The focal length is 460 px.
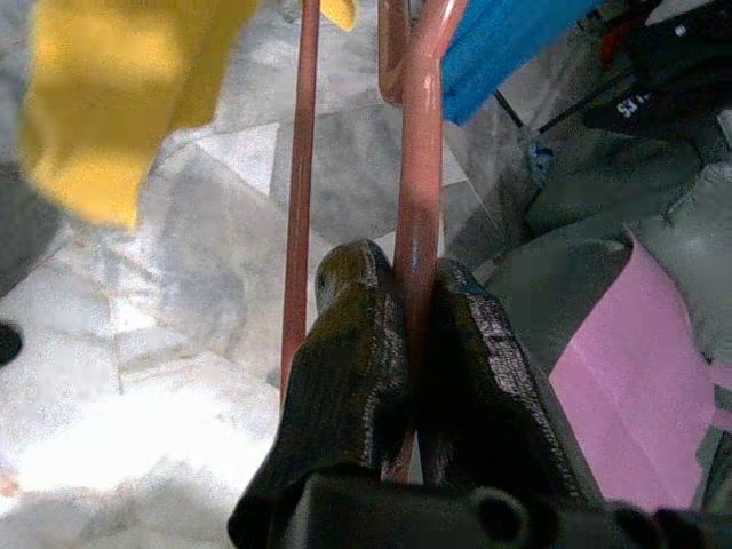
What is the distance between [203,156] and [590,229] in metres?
0.74

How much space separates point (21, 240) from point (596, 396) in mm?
859

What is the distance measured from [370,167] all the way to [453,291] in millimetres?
961

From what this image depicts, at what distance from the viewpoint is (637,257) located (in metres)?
0.72

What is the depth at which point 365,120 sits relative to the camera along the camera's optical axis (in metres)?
1.02

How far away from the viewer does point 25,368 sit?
652mm

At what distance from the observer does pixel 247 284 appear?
33.14 inches

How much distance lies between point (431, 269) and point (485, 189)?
1.16 m

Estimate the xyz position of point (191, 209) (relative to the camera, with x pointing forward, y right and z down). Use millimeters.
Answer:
(805, -305, -102)

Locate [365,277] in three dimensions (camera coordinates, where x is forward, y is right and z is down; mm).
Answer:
(78, 0, 1)

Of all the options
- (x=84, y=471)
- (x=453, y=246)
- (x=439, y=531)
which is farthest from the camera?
(x=453, y=246)

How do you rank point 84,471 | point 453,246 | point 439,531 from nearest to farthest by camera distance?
point 439,531
point 84,471
point 453,246

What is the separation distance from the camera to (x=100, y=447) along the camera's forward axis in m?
0.69

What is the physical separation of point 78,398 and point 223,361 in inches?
8.54

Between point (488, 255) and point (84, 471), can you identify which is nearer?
point (84, 471)

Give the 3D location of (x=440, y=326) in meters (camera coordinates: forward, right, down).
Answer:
(0.075, 0.012, 0.009)

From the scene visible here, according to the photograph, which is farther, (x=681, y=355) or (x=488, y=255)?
(x=488, y=255)

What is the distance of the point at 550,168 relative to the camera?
1.22 m

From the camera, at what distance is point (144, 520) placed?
708 mm

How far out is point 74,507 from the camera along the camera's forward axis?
661mm

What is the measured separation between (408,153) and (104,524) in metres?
0.81

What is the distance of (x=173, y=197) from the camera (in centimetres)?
79.1
